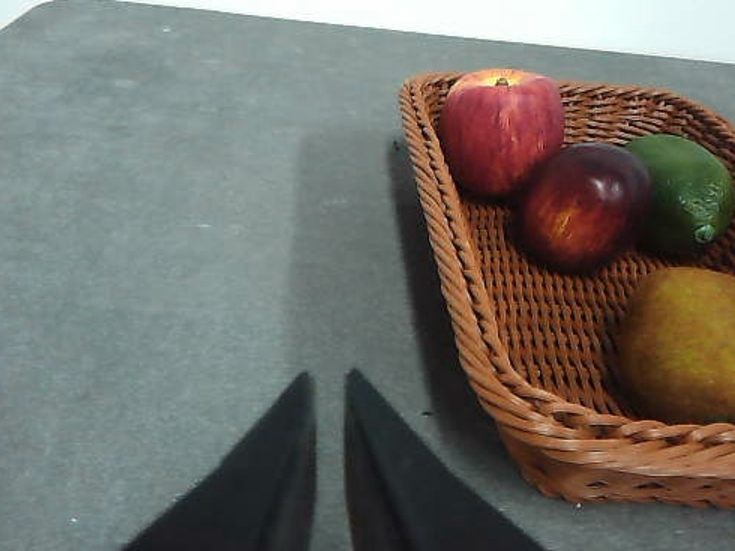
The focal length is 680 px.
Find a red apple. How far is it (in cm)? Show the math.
Pixel: (500, 129)
Opposite edges: (501, 69), (501, 195)
Size in the image = 195 − 69 = 126 px
Physical size ≈ 7.0 cm
Depth = focal length × physical size / size in the image = 680 × 7.0 / 126 = 37.8 cm
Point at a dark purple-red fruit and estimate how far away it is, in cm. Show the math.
Pixel: (585, 204)
Opposite edges: (550, 265), (616, 147)
Size in the image = √((616 − 550)² + (265 − 147)²) = 135 px
Physical size ≈ 6.6 cm
Depth = focal length × physical size / size in the image = 680 × 6.6 / 135 = 33.2 cm
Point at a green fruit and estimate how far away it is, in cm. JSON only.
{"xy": [683, 188], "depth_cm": 34.2}
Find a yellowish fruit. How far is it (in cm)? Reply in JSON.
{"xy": [702, 347], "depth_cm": 24.5}
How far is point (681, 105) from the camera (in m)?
0.43
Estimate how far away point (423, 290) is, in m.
0.34
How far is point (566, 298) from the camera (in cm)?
33.0
